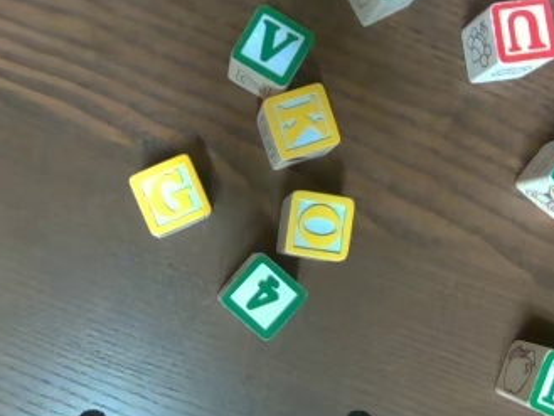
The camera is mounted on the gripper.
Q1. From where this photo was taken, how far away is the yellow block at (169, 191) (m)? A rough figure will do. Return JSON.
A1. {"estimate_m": 0.25}

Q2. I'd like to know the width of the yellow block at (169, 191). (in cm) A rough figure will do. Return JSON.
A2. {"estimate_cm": 3}

